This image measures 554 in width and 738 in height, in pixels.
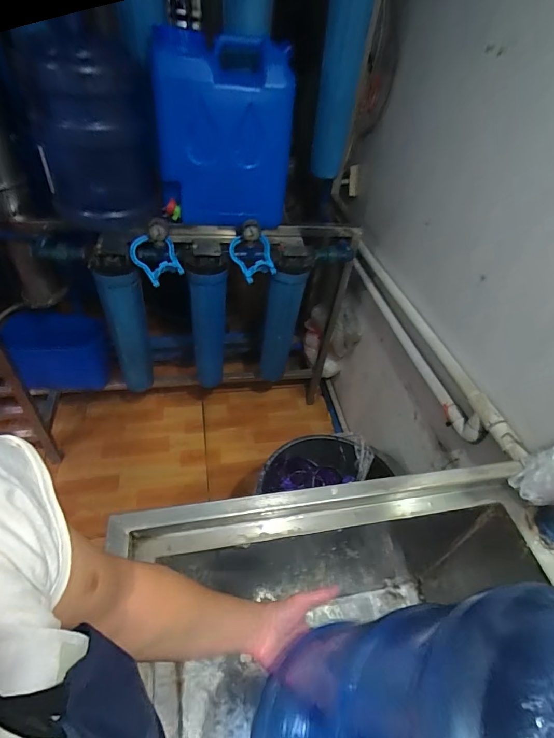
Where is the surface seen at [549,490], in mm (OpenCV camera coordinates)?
(384, 172, 549)

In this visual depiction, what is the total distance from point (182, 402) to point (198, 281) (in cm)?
74.8

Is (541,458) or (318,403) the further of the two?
(318,403)

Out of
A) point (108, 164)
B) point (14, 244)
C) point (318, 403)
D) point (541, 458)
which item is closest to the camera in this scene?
point (541, 458)

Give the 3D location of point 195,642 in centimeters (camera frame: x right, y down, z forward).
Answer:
(-8.8, 29.5, 41.9)

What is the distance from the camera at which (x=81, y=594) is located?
0.29 meters

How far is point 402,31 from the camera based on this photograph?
3.144 ft

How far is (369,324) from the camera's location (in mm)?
1381

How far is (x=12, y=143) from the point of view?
2.945ft

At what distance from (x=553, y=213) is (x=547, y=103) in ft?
0.70

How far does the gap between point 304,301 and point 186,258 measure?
2.111ft

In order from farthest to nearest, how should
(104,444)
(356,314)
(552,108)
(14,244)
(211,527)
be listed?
(104,444) > (356,314) > (14,244) > (552,108) > (211,527)

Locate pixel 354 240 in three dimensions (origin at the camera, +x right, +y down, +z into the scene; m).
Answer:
(0.239, -0.395, 1.197)

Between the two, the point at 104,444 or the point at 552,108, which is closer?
the point at 552,108

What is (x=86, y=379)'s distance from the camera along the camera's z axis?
143.8cm

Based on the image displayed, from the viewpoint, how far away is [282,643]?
0.50m

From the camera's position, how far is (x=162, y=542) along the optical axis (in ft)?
1.64

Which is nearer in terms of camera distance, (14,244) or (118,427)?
(14,244)

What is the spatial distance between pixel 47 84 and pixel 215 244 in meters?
0.47

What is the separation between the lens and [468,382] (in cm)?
88.6

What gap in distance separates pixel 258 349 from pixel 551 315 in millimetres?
1118

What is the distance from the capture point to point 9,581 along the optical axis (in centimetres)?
21.3

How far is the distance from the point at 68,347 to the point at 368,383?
106.7cm
